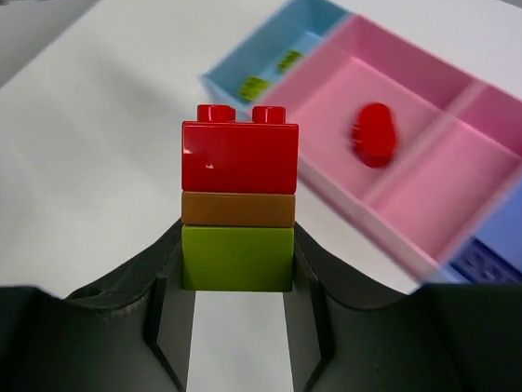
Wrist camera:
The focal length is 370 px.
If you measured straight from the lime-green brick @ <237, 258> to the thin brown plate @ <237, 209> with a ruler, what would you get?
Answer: 1.4 cm
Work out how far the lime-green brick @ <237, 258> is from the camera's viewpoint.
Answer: 10.6 cm
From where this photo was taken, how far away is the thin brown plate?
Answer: 10.5 cm
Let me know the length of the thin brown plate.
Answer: 3.2 cm
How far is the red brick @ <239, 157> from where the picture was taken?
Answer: 10.3 cm
